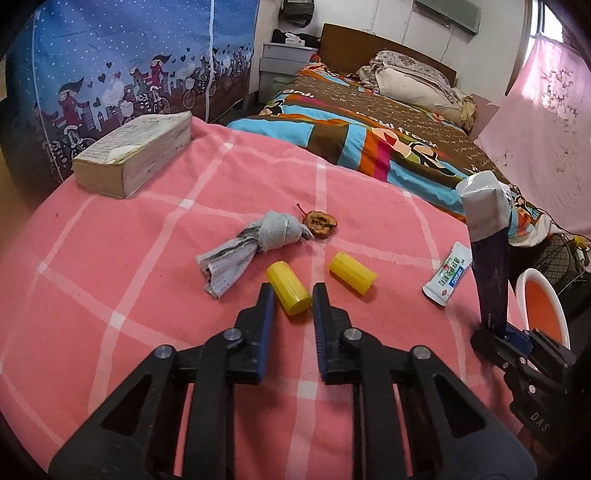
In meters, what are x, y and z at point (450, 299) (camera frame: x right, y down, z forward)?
(0.124, 0.050, 0.139)

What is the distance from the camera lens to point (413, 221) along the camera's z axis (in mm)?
196

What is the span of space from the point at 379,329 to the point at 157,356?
0.115m

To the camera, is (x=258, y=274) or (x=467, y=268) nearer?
(x=258, y=274)

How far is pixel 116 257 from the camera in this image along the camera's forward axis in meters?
0.118

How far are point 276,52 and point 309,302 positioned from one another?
2080 millimetres

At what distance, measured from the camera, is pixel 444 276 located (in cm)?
15.0

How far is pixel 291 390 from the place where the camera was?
0.297 ft

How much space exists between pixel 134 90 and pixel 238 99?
951 mm

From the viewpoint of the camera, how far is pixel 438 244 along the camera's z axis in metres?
0.180

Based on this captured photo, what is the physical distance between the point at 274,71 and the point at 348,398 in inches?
82.46

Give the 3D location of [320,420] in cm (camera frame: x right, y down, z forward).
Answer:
(1.4, 8.8, 8.1)

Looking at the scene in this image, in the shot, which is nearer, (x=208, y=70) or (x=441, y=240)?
(x=441, y=240)

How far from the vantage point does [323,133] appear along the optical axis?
1.432 ft

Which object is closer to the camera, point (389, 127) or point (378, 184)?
point (378, 184)

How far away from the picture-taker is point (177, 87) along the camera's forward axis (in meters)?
0.665

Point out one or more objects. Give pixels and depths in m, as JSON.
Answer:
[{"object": "yellow cylinder", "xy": [289, 292], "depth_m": 0.116}, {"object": "dried apple slice", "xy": [320, 223], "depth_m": 0.165}, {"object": "knotted grey rag", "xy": [251, 244], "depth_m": 0.129}, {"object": "small white sachet", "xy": [449, 273], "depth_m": 0.152}]

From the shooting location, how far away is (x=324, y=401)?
88 mm
